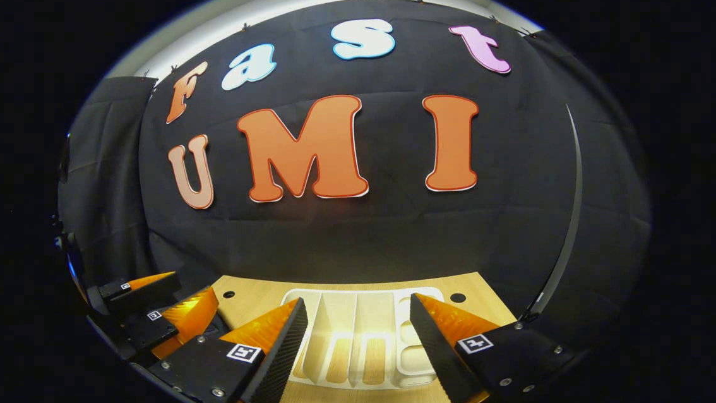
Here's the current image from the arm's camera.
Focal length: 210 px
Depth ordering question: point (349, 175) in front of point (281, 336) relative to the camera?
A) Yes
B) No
B) No
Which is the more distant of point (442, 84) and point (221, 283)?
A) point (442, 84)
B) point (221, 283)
B) point (221, 283)
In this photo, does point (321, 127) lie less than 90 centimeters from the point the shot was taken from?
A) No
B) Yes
B) Yes
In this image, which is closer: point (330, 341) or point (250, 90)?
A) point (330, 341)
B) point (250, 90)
A) point (330, 341)
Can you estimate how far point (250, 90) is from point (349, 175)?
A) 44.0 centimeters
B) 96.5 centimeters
A) 44.0 centimeters
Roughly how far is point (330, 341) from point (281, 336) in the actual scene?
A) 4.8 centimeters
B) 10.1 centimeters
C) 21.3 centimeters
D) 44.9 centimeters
D) 44.9 centimeters
